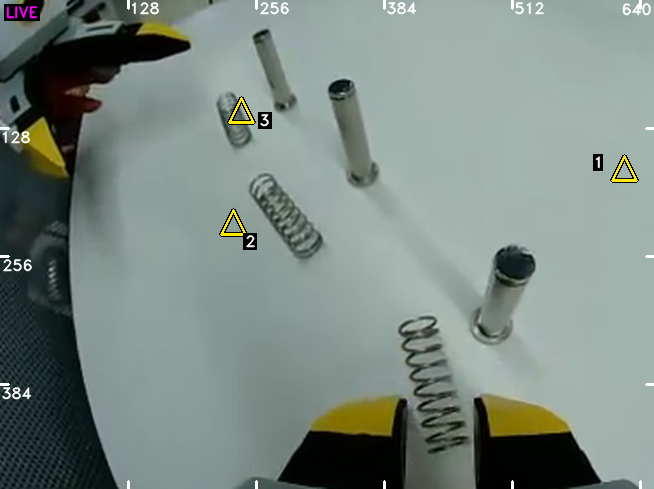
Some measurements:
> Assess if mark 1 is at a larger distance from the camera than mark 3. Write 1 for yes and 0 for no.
0
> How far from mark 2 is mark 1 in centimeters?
22.1 centimeters
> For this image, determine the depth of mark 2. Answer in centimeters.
20.1 centimeters
